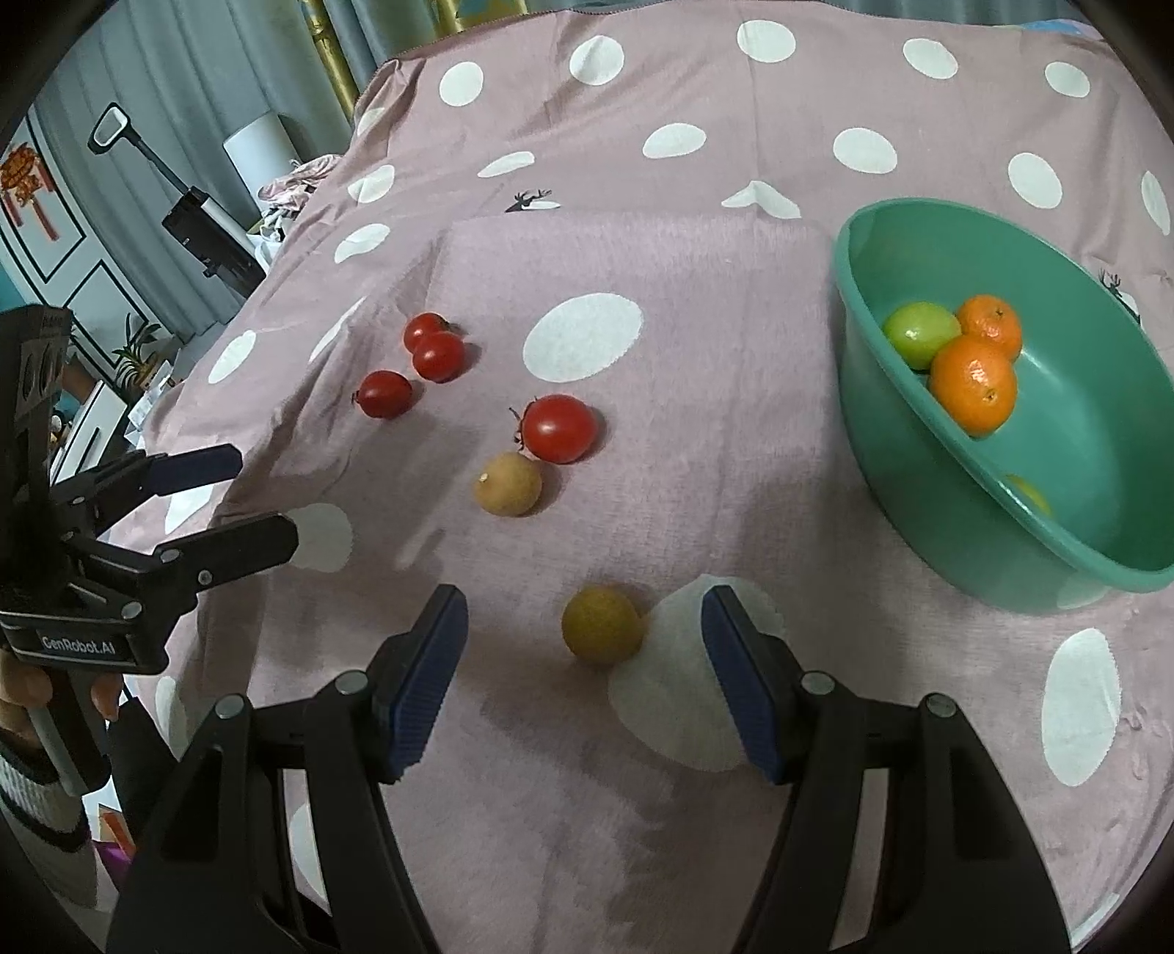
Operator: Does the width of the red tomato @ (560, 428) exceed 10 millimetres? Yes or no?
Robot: Yes
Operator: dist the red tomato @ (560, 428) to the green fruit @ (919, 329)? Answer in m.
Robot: 0.177 metres
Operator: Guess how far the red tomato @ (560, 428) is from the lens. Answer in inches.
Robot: 7.2 inches
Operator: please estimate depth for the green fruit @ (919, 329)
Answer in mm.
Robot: 164 millimetres
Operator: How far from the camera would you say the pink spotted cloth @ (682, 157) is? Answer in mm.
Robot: 348 millimetres
